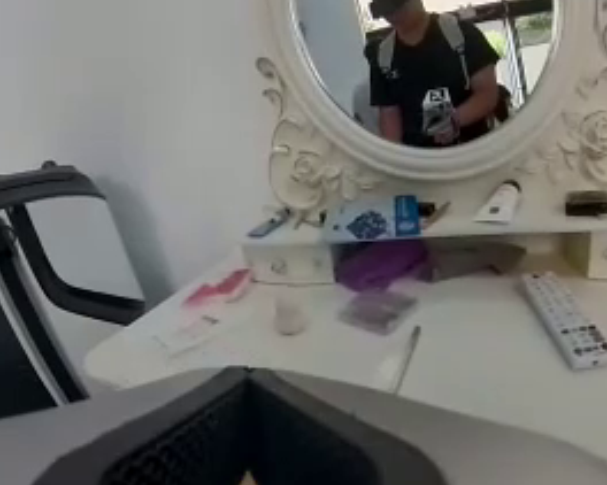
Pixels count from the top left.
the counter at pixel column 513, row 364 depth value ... 13 inches
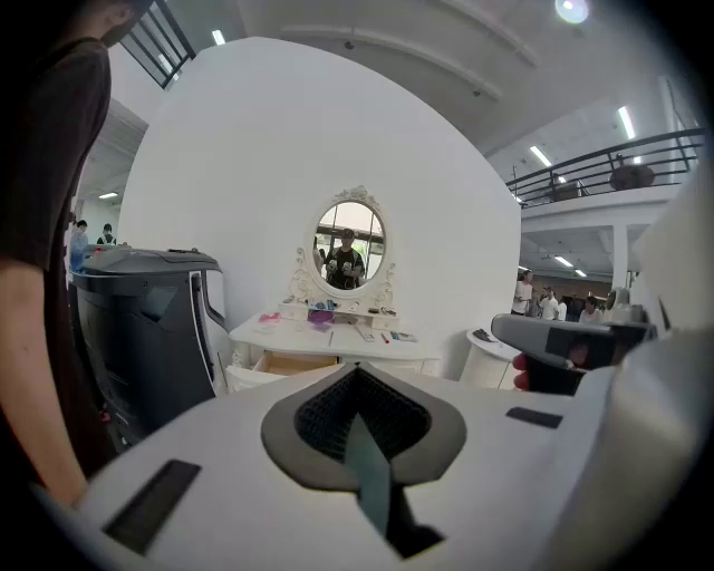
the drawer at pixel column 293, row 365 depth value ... 28 inches
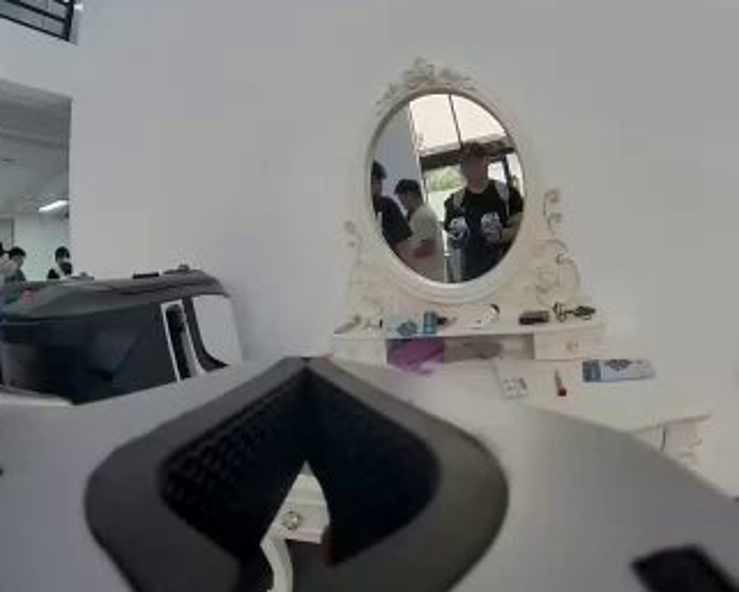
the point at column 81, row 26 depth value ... 59 inches
